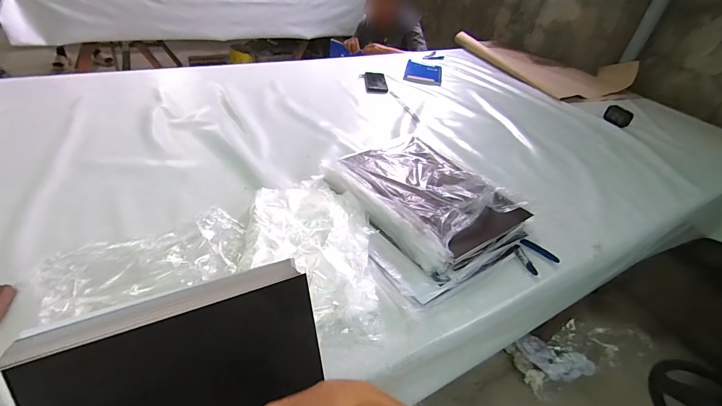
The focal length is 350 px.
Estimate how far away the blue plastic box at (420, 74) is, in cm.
150.3
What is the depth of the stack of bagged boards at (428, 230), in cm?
75.7
